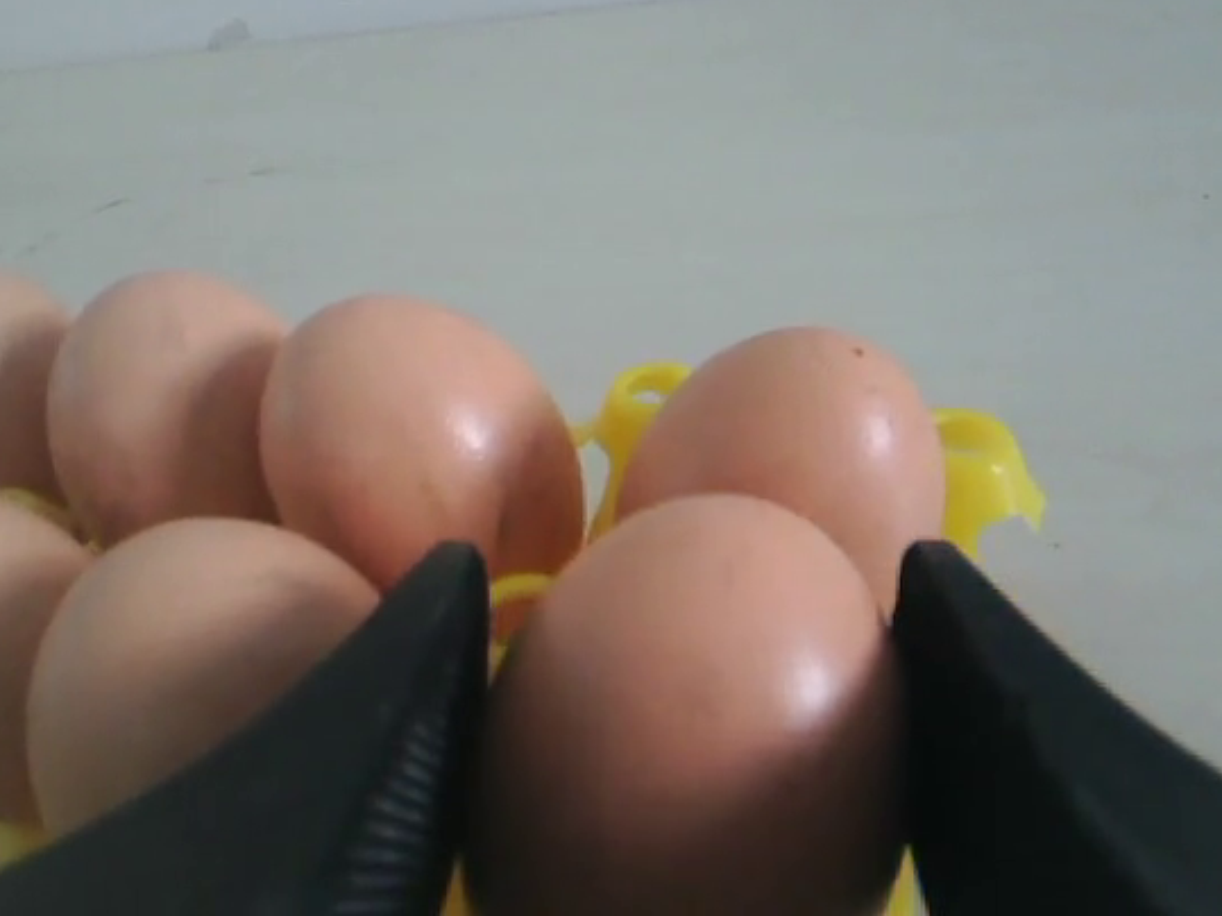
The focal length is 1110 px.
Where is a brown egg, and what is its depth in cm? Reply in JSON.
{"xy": [692, 744], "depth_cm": 8.5}
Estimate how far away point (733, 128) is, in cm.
33.3
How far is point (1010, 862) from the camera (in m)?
0.09
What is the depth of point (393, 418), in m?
0.15
